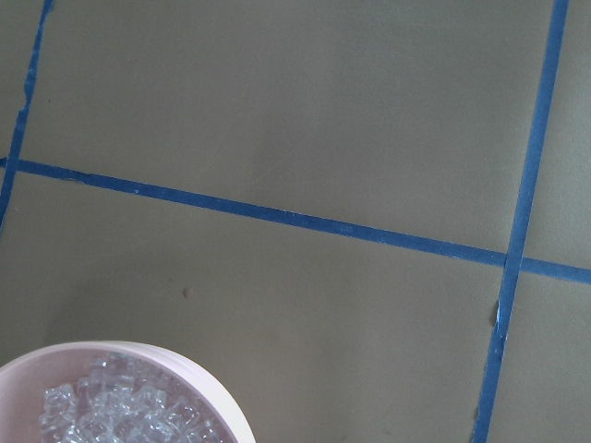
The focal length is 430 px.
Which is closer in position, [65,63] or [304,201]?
[304,201]

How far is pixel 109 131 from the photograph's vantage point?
34.7cm

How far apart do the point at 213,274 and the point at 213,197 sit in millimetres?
61

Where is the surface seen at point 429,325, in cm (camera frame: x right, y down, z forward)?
(9.7, 7.7, 31.1)

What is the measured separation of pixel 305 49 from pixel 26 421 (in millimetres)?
336

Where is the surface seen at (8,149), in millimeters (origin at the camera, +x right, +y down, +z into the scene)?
(-242, -59, 357)

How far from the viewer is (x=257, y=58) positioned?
1.102ft

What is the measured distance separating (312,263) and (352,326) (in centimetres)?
5.5

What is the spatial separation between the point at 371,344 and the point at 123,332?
7.63 inches

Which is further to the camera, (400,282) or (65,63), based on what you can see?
(65,63)

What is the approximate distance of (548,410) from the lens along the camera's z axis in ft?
0.981

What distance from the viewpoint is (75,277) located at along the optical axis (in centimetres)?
34.5

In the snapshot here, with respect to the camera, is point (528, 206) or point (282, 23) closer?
point (528, 206)

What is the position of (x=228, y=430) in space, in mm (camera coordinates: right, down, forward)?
(-36, 112, 227)

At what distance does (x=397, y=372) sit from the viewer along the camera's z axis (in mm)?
312

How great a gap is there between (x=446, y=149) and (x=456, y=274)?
92mm

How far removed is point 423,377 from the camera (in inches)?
12.18

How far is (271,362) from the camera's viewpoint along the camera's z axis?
12.71 inches

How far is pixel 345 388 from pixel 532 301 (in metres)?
0.148

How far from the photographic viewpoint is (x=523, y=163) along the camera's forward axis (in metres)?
0.309

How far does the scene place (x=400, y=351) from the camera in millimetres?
312
